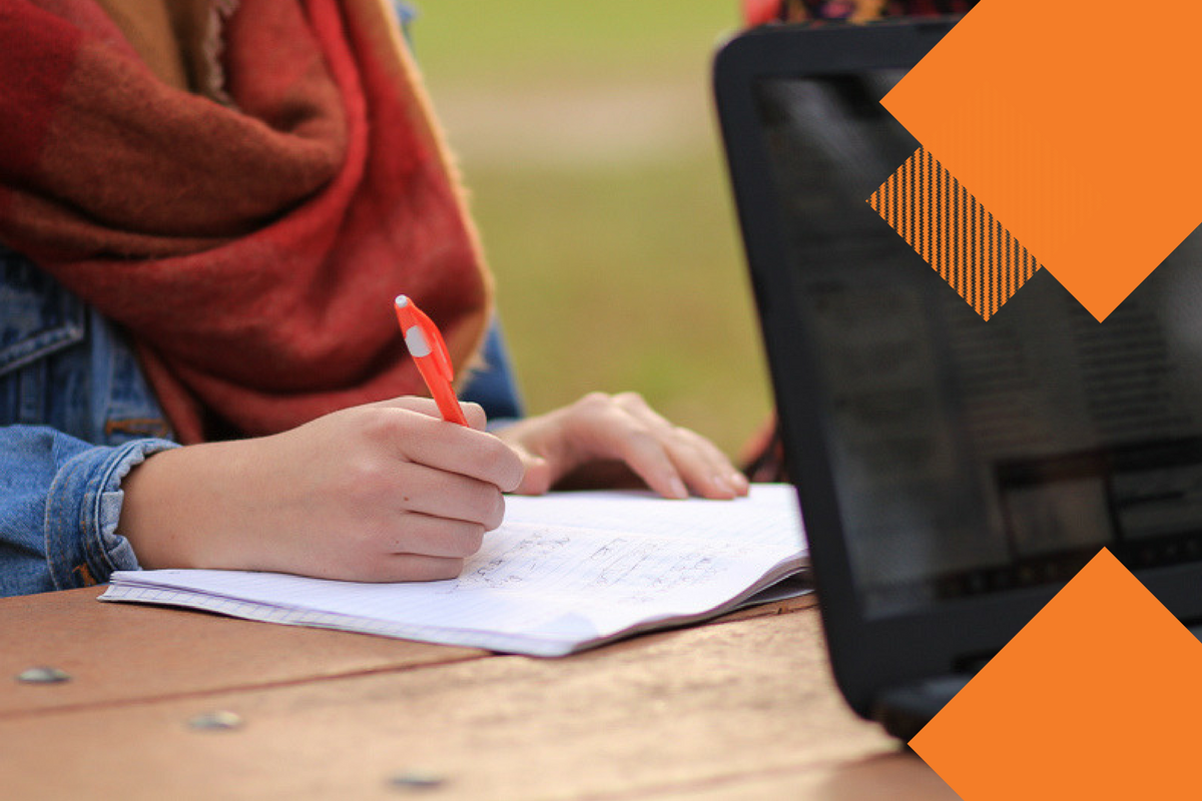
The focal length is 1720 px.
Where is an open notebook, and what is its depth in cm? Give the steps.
Location: (537, 576)
Edge pixels: (104, 600), (806, 552)
Span in the image = sqrt((806 - 104)**2 + (600 - 552)**2) = 704 px
True span ~ 28.1 cm
Distance from the camera = focal length * true span / span in the image = 1720 * 28.1 / 704 = 68.7 cm
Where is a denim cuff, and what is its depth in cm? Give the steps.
Location: (91, 514)
Edge pixels: (65, 589), (127, 442)
Span in the image = sqrt((127 - 65)**2 + (589 - 442)**2) = 160 px
True span ~ 6.9 cm
Distance from the camera = focal length * true span / span in the image = 1720 * 6.9 / 160 = 74.2 cm
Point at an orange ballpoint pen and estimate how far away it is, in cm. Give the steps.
Location: (429, 356)
Edge pixels: (402, 294), (459, 424)
Span in the image = sqrt((459 - 402)**2 + (424 - 294)**2) = 142 px
True span ~ 5.7 cm
Distance from the camera = focal length * true span / span in the image = 1720 * 5.7 / 142 = 69.0 cm
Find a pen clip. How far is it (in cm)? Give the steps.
Location: (434, 343)
Edge pixels: (413, 304), (452, 379)
Span in the image = sqrt((452 - 413)**2 + (379 - 304)**2) = 85 px
True span ~ 3.5 cm
Distance from the camera = focal length * true span / span in the image = 1720 * 3.5 / 85 = 70.8 cm
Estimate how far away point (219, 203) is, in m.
0.944
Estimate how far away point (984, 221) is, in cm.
56.9
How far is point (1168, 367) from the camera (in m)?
0.579
